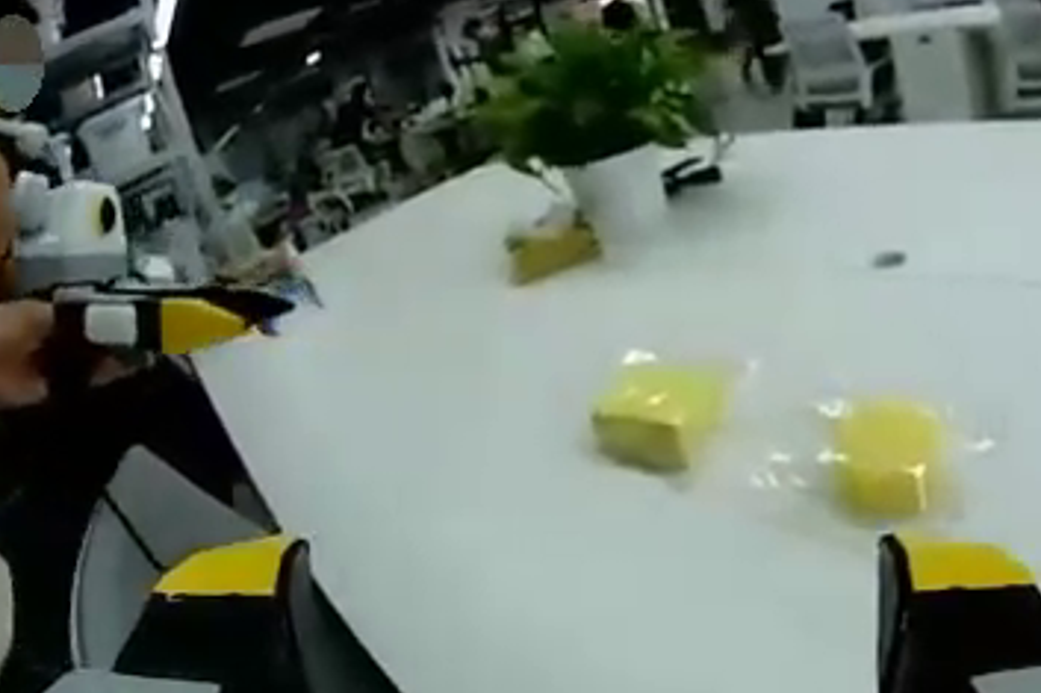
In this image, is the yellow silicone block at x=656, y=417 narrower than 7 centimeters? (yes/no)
No
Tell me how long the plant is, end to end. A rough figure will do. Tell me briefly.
The maximum extent of the plant is roughly 35 centimeters.
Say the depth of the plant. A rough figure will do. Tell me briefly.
The plant lies at roughly 87 centimeters from the camera.
